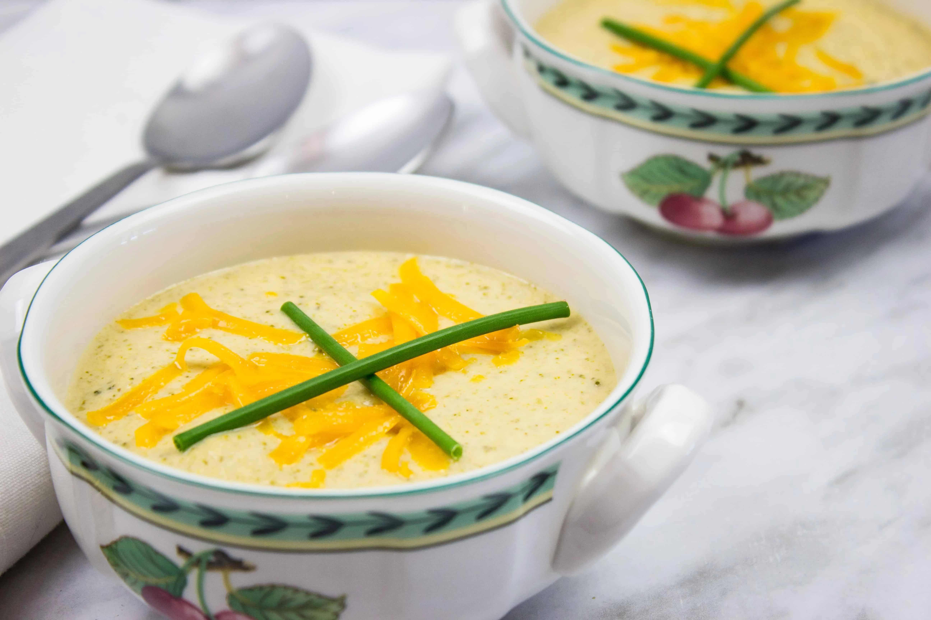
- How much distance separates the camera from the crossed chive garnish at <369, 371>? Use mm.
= 265
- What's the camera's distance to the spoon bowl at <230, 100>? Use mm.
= 427
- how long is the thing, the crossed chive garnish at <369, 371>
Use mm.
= 74
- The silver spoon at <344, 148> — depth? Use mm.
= 404
